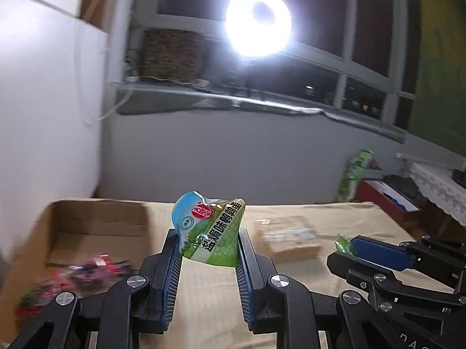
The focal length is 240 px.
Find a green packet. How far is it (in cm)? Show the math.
Pixel: (207, 225)
Edge pixels: (173, 224), (238, 233)
Span in the image = sqrt((238 - 173)^2 + (233 - 224)^2) = 66 px
Real span: about 3.0 cm
Distance from the camera = focal length * real span / span in the image = 240 * 3.0 / 66 = 10.9 cm
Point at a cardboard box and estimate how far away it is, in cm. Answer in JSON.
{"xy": [71, 230], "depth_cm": 33.6}
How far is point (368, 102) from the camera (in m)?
1.73
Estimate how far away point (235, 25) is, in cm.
76.6
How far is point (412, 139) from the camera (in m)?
0.99
